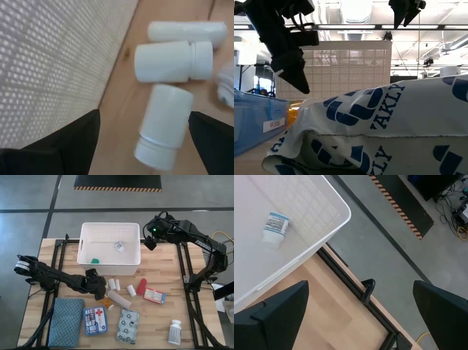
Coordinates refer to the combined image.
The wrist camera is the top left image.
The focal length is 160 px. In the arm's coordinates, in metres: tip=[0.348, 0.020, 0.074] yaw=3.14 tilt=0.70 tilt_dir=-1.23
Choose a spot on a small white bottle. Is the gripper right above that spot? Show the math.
Small white bottle: at (164, 124)
Spot straight below the gripper: (152, 121)
Offset right in the picture: about 0.011 m
Offset up in the picture: about -0.003 m
Picture right, in the arm's axes = (cos(yaw), sin(yaw)) = (cos(3.14), sin(3.14)) = (-1.000, 0.002)
Picture up, in the arm's axes = (-sin(yaw), cos(yaw)) = (-0.002, -1.000)
Move = offset right * picture right + offset up * picture up = 0.011 * (-1.000, 0.002) + (-0.003) * (-0.002, -1.000) = (-0.011, 0.003) m
Target = tip + move = (0.348, 0.020) + (-0.011, 0.003) = (0.337, 0.023) m
Distance to move = sqrt((-0.011)^2 + 0.003^2) = 0.011 m
Lined up (within 0.02 m)? 0.011 < 0.02, so yes
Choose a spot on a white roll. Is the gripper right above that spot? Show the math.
White roll: at (186, 31)
Spot straight below the gripper: (152, 121)
Offset right in the picture: about 0.039 m
Offset up in the picture: about 0.087 m
Picture right, in the arm's axes = (cos(yaw), sin(yaw)) = (cos(3.14), sin(3.14)) = (-1.000, 0.002)
Picture up, in the arm's axes = (-sin(yaw), cos(yaw)) = (-0.002, -1.000)
Move = offset right * picture right + offset up * picture up = 0.039 * (-1.000, 0.002) + 0.087 * (-0.002, -1.000) = (-0.039, -0.087) m
Target = tip + move = (0.348, 0.020) + (-0.039, -0.087) = (0.309, -0.067) m
Distance to move = sqrt((-0.039)^2 + (-0.087)^2) = 0.095 m
Lined up (within 0.02 m)? 0.095 >= 0.02, so no
